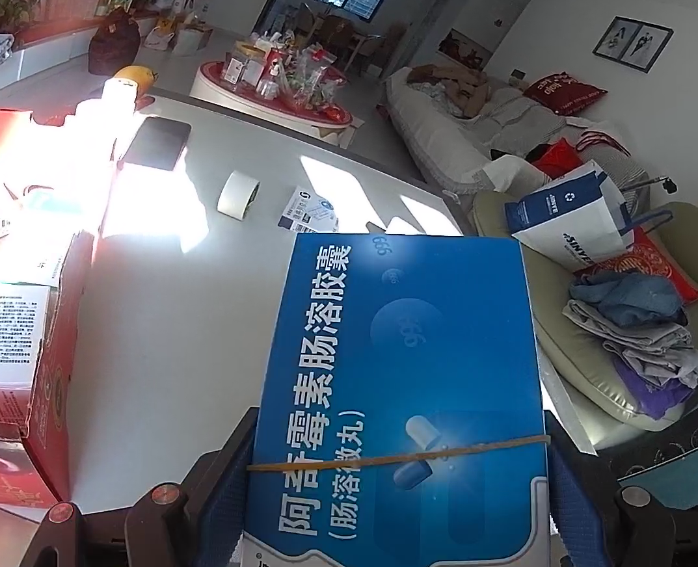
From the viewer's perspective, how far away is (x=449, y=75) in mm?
3234

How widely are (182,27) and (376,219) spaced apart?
3.431 metres

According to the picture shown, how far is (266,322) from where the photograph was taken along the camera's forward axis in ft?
1.073

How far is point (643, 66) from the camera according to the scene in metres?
1.813

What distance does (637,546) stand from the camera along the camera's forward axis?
4.6 centimetres

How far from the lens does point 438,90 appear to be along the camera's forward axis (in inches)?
124.27

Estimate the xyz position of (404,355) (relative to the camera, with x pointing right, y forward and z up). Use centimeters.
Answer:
(1.5, 10.3, -1.9)

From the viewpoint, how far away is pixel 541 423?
88 millimetres

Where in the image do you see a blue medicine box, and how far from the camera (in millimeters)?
[406,378], 99 millimeters

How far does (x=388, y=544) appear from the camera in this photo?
0.076 metres

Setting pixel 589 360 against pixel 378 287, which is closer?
pixel 378 287

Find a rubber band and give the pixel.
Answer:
(379,460)

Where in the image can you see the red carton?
(40, 378)

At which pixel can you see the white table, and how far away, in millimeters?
[171,352], 262 millimeters

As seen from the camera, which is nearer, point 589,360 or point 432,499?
point 432,499

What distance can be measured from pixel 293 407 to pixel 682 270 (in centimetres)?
161.8

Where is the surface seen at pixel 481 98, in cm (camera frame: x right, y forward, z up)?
(109.6, 304.5, 161.9)

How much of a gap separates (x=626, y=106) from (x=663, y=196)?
0.831 m

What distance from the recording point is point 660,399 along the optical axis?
0.641 m

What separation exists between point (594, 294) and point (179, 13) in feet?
12.621

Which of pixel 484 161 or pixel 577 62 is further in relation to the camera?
pixel 577 62
